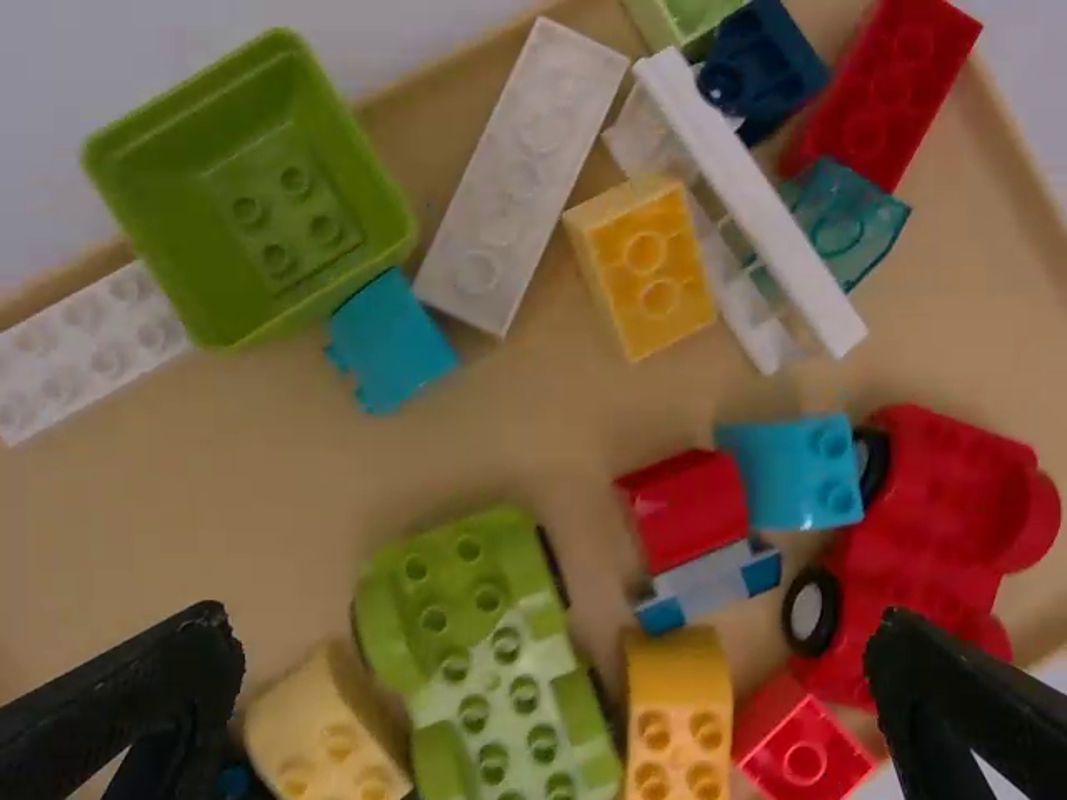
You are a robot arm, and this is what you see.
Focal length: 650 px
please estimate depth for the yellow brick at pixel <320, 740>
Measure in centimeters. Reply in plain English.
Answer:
Seen from the camera, the yellow brick at pixel <320, 740> lies at a depth of 19.2 cm.
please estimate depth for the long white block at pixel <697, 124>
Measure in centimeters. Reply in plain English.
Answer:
Seen from the camera, the long white block at pixel <697, 124> lies at a depth of 17.6 cm.
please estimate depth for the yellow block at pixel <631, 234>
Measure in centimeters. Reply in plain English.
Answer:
Seen from the camera, the yellow block at pixel <631, 234> lies at a depth of 18.5 cm.
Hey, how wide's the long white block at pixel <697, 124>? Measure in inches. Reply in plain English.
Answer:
Edge to edge, the long white block at pixel <697, 124> spans 0.5 in.
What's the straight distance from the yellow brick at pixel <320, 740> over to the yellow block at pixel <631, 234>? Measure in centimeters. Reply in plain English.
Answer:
In the real scene, the yellow brick at pixel <320, 740> and the yellow block at pixel <631, 234> are separated by 17.4 cm, point to point.
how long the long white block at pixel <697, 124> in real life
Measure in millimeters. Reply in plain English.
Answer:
The overall length of the long white block at pixel <697, 124> works out to 96 mm.
